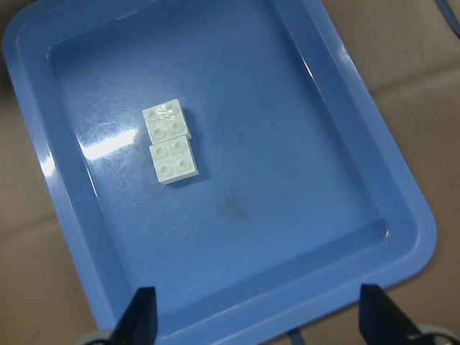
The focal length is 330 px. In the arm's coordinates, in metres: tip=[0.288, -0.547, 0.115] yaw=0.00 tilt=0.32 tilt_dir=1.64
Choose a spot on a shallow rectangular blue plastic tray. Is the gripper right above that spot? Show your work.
Shallow rectangular blue plastic tray: pixel (304, 208)
Where the gripper would land: (250, 271)
Error right in the picture: about 0.047 m
Error up in the picture: about 0.052 m
Picture right, in the arm's axes = (cos(yaw), sin(yaw)) = (cos(0.00), sin(0.00)) = (1.000, 0.000)
Picture up, in the arm's axes = (-sin(yaw), cos(yaw)) = (0.000, 1.000)
Move = error right * picture right + error up * picture up = 0.047 * (1.000, 0.000) + 0.052 * (0.000, 1.000) = (0.047, 0.052) m
New position = tip + move = (0.288, -0.547) + (0.047, 0.052) = (0.335, -0.495) m
Distance to move = sqrt(0.047^2 + 0.052^2) = 0.070 m
Lined up (within 0.02 m)? 0.070 >= 0.02, so no
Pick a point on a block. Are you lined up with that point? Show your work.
Block: pixel (173, 158)
Where the gripper would land: (250, 271)
Error right in the picture: about -0.060 m
Error up in the picture: about 0.093 m
Picture right, in the arm's axes = (cos(yaw), sin(yaw)) = (cos(0.00), sin(0.00)) = (1.000, 0.000)
Picture up, in the arm's axes = (-sin(yaw), cos(yaw)) = (0.000, 1.000)
Move = error right * picture right + error up * picture up = -0.060 * (1.000, 0.000) + 0.093 * (0.000, 1.000) = (-0.060, 0.093) m
New position = tip + move = (0.288, -0.547) + (-0.060, 0.093) = (0.228, -0.454) m
Distance to move = sqrt((-0.060)^2 + 0.093^2) = 0.111 m
Lined up (within 0.02 m)? 0.111 >= 0.02, so no
